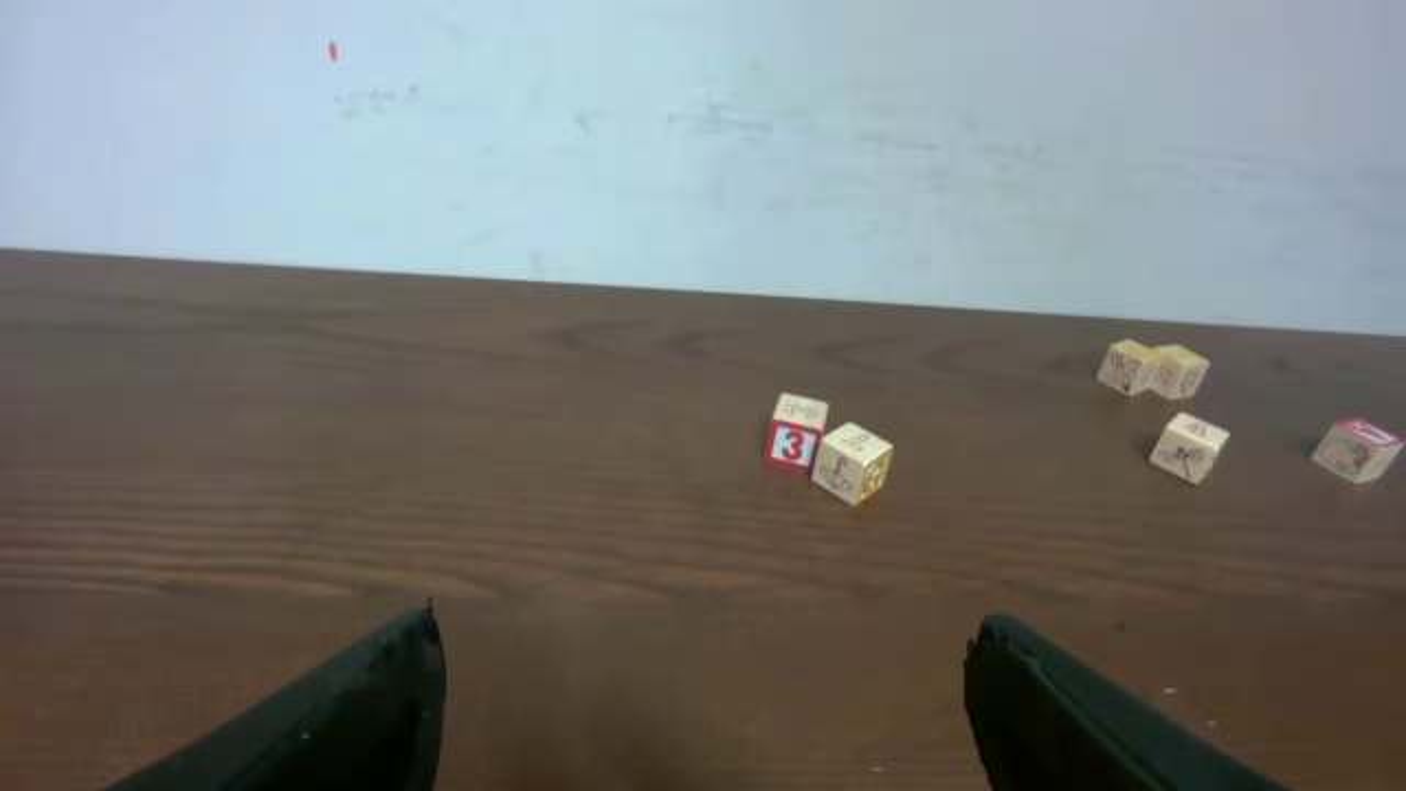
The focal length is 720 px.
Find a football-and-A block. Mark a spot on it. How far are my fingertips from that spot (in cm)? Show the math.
Where the fingertips would meet: pixel (701, 650), depth ≈ 9.5 cm
Football-and-A block: pixel (1194, 440), depth ≈ 43.3 cm
Forward = object depth - fingertip depth = 43.3 - 9.5 = 33.8 cm
Right of the fingertips ≈ 29.8 cm
Down from the fingertips ≈ -0.7 cm
Total distance = sqrt(forward^2 + right^2 + down^2) = sqrt(33.8^2 + 29.8^2 + (-0.7)^2) = 45.1 cm
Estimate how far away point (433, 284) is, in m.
0.58
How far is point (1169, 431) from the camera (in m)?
0.44
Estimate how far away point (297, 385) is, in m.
0.44
